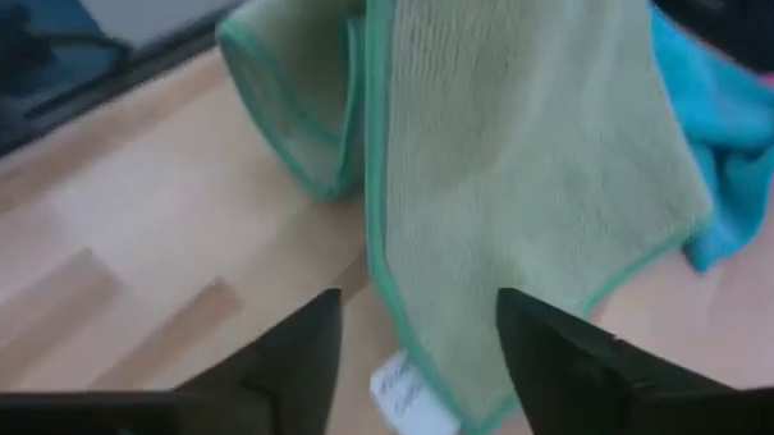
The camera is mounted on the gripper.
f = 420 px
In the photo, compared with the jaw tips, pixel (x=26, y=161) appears higher.
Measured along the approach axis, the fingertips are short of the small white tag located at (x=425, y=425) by 23 millimetres.
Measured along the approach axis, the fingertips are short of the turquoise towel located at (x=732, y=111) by 170 millimetres.
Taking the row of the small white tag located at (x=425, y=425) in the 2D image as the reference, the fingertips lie above it.
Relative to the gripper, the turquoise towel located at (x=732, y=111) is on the right.
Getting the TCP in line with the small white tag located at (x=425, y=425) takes 6 millimetres right and 66 millimetres down.
